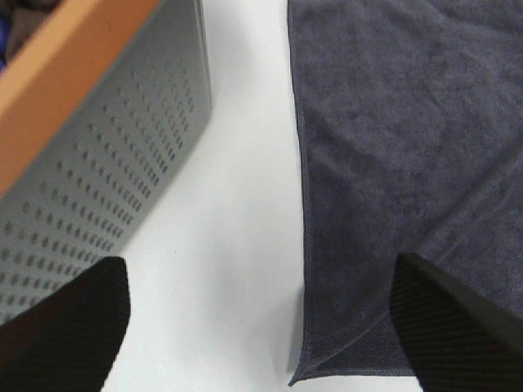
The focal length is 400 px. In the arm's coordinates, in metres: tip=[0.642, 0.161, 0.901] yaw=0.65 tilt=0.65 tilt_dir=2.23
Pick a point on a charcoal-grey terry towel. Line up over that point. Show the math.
Charcoal-grey terry towel: pixel (409, 85)
Where the gripper would land: (254, 292)
Offset right in the picture: about 0.132 m
Offset up in the picture: about 0.175 m
Picture right, in the arm's axes = (cos(yaw), sin(yaw)) = (cos(0.65), sin(0.65)) = (0.796, 0.605)
Picture up, in the arm's axes = (-sin(yaw), cos(yaw)) = (-0.605, 0.796)
Move = offset right * picture right + offset up * picture up = 0.132 * (0.796, 0.605) + 0.175 * (-0.605, 0.796) = (-0.001, 0.219) m
New position = tip + move = (0.642, 0.161) + (-0.001, 0.219) = (0.641, 0.380) m
Distance to move = sqrt((-0.001)^2 + 0.219^2) = 0.219 m
Lined up to begin with (within 0.02 m)? 0.219 >= 0.02, so no
